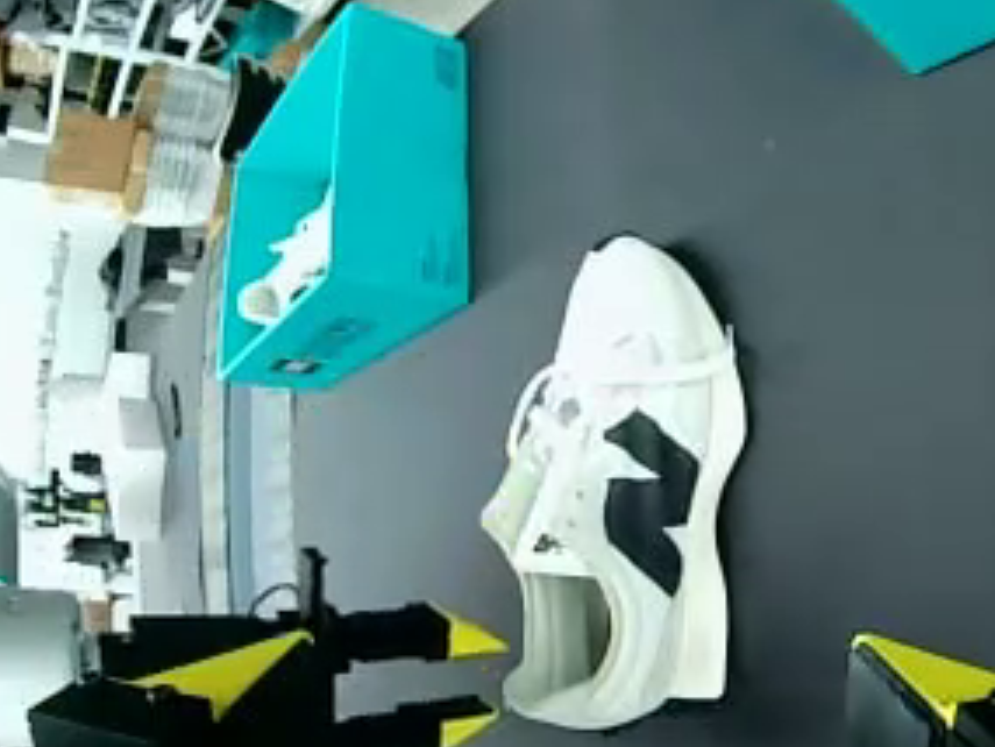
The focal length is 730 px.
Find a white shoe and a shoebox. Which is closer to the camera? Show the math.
White shoe: pixel (626, 438), depth ≈ 39.6 cm
Shoebox: pixel (364, 134), depth ≈ 60.3 cm
Comparison: 39.6 < 60.3
Closer: white shoe
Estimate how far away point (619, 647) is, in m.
0.364
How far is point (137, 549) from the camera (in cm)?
223.7
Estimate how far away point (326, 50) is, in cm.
68.0
